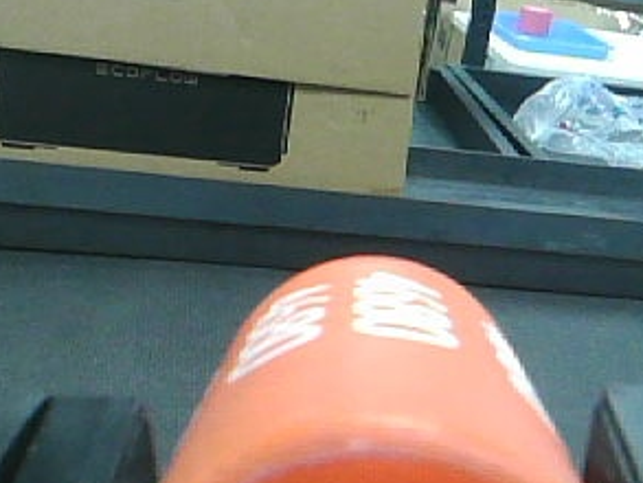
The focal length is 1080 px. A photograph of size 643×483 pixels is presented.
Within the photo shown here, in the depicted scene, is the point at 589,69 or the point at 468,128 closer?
the point at 468,128

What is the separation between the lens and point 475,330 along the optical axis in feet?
0.431

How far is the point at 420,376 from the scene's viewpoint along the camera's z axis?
0.106 m

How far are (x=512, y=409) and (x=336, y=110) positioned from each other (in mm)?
817

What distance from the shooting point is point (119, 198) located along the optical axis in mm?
889

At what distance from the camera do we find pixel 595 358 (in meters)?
0.870

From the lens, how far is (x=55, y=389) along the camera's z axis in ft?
2.358

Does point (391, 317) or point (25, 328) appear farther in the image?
point (25, 328)

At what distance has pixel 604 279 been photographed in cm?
98.2

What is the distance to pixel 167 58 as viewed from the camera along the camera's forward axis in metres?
0.875

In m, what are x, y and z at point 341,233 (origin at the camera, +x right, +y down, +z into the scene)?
(0.016, -0.006, 0.931)

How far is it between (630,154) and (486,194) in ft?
1.856

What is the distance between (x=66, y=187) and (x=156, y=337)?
160mm

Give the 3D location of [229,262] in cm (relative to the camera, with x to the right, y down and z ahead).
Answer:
(-7.9, 1.8, 93.3)

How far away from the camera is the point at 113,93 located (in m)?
0.882

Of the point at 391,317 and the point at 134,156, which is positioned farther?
the point at 134,156

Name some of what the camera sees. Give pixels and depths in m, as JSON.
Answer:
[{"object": "cardboard box", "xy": [123, 34], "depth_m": 0.865}, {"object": "crumpled plastic bag", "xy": [598, 121], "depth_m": 1.668}]

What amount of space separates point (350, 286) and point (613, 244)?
858mm
